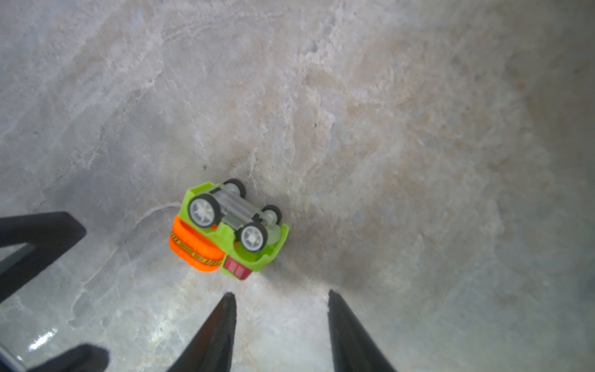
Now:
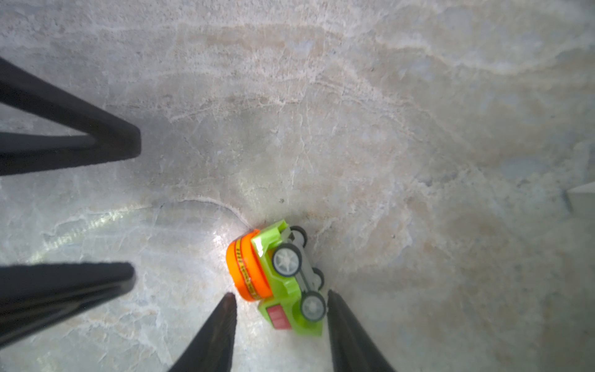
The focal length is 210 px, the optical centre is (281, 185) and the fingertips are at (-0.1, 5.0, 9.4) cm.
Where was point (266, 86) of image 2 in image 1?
[132, 79]
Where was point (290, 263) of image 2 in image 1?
[207, 211]
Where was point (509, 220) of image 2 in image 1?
[414, 19]
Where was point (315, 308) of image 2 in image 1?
[255, 237]
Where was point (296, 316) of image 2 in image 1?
[244, 256]
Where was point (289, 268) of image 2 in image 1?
[210, 217]
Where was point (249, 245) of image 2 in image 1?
[178, 222]
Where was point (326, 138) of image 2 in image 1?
[203, 83]
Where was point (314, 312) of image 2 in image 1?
[256, 241]
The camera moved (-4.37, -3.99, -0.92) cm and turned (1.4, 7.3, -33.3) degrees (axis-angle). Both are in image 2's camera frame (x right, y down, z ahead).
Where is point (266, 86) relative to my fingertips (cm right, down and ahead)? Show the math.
Same point in image 1: (132, 79)
Lens distortion: small
Corrected for the turn = (132, 79) rotated by (-1.4, -7.3, 33.3) degrees = (183, 1)
Disparity in y = 1 - 86 = -85 px
Pixels from centre = 1 - 185 = -184 px
Depth = (focal length * move down - pixels from centre * move ahead) / disparity = (210 * (-3.99) - (-184) * (-0.92)) / (-85) = (-837.9 - 169.28) / (-85) = -1007.18 / (-85) = 11.8 cm
Right of the camera ≈ -0.9 cm
Down from the camera ≈ -5.3 cm
From the fingertips = (right, down, depth) - fingertips = (-0.9, -5.3, 11.8) - (-0.1, 5.0, 9.4) = (-0.8, -10.3, 2.4) cm
Between the fingers? no
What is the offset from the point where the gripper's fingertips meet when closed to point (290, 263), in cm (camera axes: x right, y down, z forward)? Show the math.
Same point in image 1: (207, 211)
Lens distortion: small
Corrected for the turn = (207, 211) rotated by (-1.4, -7.3, 33.3) degrees = (173, 162)
Disparity in x = 173 - 290 = -117 px
Pixels from centre = 173 - 281 = -108 px
Depth = (focal length * move right - pixels from centre * move ahead) / disparity = (210 * (-4.37) - (-108) * (-0.92)) / (-117) = (-917.7 - 99.36) / (-117) = -1017.06 / (-117) = 8.7 cm
Right of the camera ≈ 0.4 cm
Down from the camera ≈ 3.0 cm
From the fingertips = (right, down, depth) - fingertips = (0.4, 3.0, 8.7) - (-0.1, 5.0, 9.4) = (0.5, -2.0, -0.7) cm
Between the fingers? no
